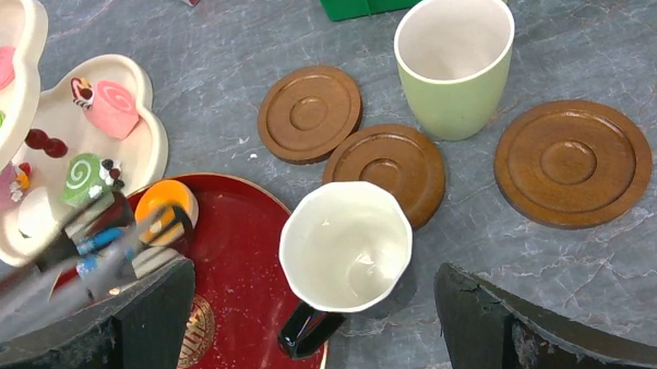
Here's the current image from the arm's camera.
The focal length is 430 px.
If the robot grabbed at the view's centre and missed the smooth pale green mug, which way should the next attempt move, left or right? right
To blur out the smooth pale green mug for privacy, which half of the image can stay sharp, left or right? left
